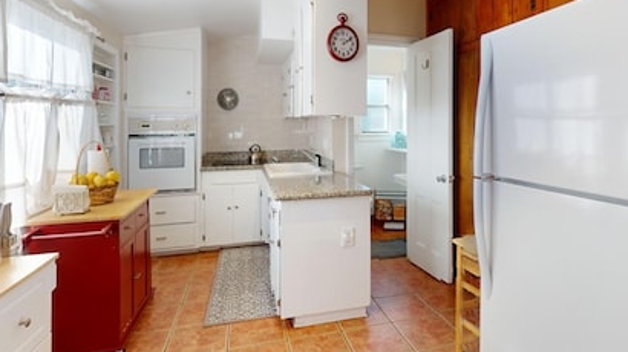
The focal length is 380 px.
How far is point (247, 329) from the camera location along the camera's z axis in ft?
8.41

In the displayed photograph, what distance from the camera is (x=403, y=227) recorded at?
5.06 m

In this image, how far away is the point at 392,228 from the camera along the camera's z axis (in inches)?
199

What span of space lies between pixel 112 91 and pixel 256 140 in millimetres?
1615

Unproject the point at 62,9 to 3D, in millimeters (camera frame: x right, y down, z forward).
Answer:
(-1613, -1076, 2605)

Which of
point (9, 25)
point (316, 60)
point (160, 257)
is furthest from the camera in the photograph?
point (160, 257)

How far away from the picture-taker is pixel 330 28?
2.68 metres

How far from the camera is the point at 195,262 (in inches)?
156

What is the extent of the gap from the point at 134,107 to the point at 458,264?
142 inches

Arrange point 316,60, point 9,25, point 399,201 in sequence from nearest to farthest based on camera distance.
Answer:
point 9,25 < point 316,60 < point 399,201

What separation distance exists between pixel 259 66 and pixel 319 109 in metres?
2.34

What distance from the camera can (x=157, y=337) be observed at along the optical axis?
250cm

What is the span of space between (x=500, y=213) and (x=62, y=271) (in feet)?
7.16

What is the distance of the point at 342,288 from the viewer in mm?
2586

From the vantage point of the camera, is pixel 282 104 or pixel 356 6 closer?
pixel 356 6

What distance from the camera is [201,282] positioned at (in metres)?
3.42

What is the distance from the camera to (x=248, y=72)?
188 inches

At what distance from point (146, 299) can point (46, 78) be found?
159cm

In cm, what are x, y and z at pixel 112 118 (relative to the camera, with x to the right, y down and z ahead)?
(-194, -56, 388)

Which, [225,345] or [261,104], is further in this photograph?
[261,104]

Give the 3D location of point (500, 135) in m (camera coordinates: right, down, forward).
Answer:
(0.66, -0.14, 1.27)

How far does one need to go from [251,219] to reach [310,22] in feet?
7.74

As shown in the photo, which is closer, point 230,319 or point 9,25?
point 9,25
